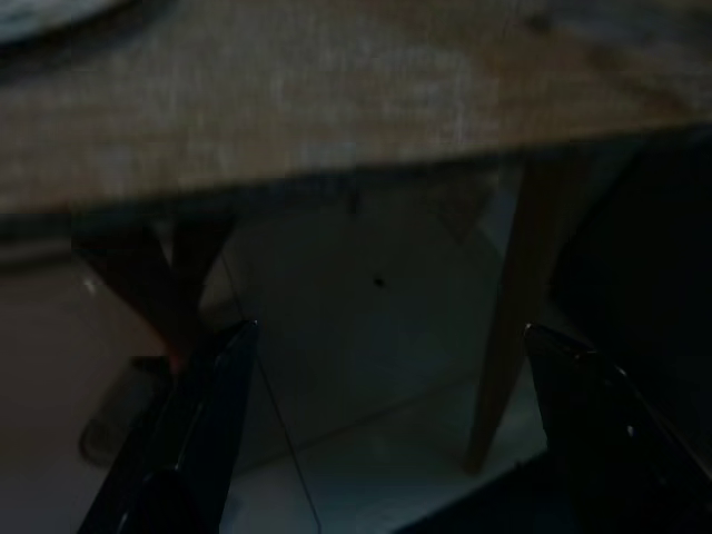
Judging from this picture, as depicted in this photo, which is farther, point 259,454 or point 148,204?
point 259,454

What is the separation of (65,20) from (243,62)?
55 mm

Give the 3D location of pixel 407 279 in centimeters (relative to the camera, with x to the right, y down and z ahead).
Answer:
(9.4, 2.7, 90.3)

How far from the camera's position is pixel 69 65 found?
0.131 meters

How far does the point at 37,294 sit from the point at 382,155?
91.3cm

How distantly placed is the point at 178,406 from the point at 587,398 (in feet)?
0.236

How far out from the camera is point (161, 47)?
0.142 meters

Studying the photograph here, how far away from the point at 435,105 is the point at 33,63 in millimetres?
118

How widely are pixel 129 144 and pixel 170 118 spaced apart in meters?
0.014

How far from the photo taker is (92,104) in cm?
12.3

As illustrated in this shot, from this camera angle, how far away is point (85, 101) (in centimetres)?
12.3

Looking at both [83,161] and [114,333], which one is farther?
[114,333]

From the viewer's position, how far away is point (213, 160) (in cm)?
11.5

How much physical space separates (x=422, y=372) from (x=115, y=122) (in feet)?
2.472

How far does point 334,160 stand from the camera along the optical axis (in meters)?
0.121

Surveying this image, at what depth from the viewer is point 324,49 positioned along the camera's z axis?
0.500 ft

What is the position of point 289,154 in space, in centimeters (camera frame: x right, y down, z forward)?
(-1.9, -3.0, 12.0)

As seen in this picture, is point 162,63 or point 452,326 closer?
point 162,63

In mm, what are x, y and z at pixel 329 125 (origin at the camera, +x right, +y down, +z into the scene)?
(-9, -40, 129)

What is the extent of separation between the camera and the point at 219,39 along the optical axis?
0.149 metres

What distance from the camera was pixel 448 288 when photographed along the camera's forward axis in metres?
0.898
